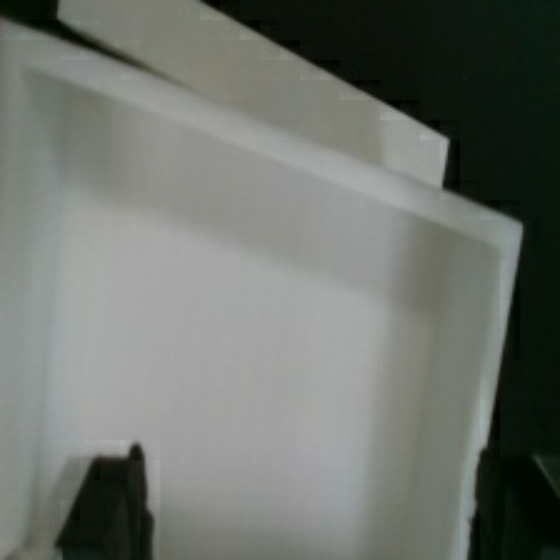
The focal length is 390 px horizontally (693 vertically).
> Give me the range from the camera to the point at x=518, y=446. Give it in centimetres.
23.0
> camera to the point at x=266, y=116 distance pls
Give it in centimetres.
17.2
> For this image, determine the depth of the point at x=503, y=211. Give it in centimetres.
21.5
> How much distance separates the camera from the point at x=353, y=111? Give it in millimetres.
176
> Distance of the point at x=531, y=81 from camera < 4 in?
No.
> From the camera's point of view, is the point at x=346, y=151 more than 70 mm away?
Yes.
